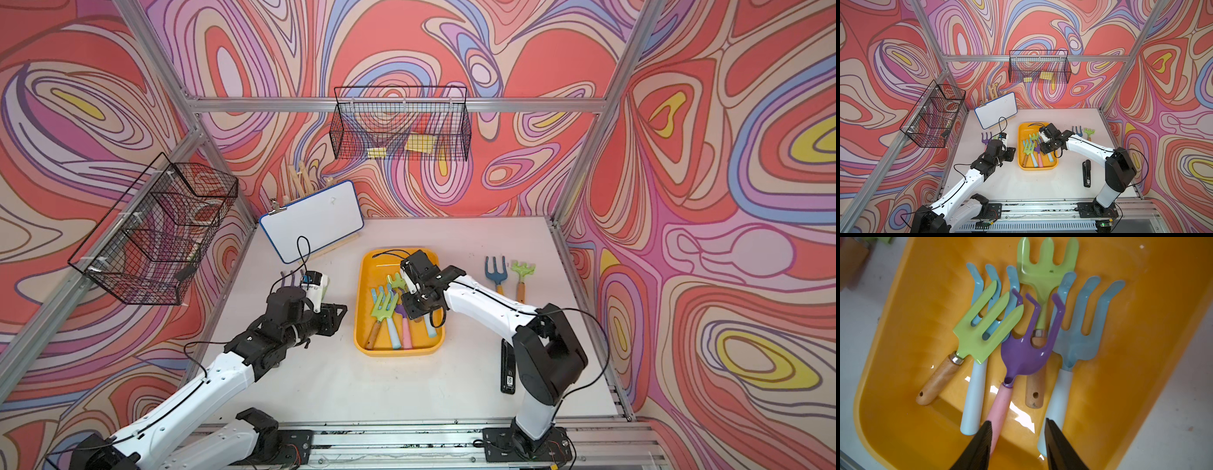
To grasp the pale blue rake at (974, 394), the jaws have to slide left.
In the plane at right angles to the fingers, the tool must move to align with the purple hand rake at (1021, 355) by 0.0 cm right and 1.5 cm up.
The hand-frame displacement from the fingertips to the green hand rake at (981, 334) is 5.2 cm left, 3.3 cm up and 9.9 cm forward.
